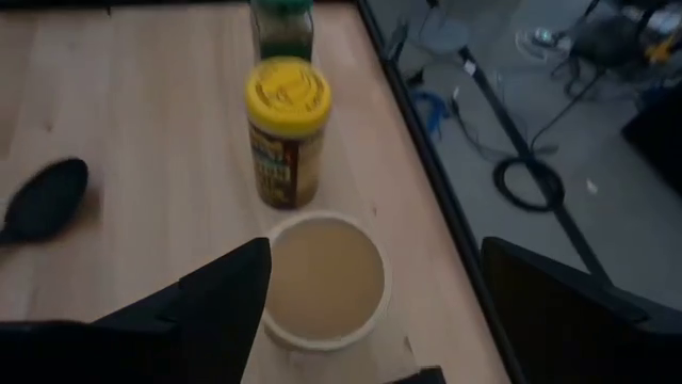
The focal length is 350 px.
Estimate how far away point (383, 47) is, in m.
0.591
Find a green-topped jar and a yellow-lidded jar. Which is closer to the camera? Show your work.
Green-topped jar: at (280, 16), depth ≈ 24.5 cm
Yellow-lidded jar: at (288, 85), depth ≈ 19.6 cm
Compare the depths: 19.6 < 24.5
Answer: yellow-lidded jar
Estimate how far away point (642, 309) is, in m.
0.062
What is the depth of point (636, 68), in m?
1.916
